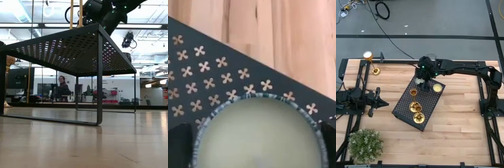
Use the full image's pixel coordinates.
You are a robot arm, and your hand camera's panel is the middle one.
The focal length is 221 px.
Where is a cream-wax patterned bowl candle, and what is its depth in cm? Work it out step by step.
Position in the image: (258, 154)
Edge pixels: (193, 153), (326, 153)
Size in pixels = 326 − 193 = 133 px
Real size ≈ 5.7 cm
Depth = focal length × real size / size in pixels = 221 × 5.7 / 133 = 9.5 cm
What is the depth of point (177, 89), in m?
0.135
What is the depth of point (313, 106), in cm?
13.9
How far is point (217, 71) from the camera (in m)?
0.140
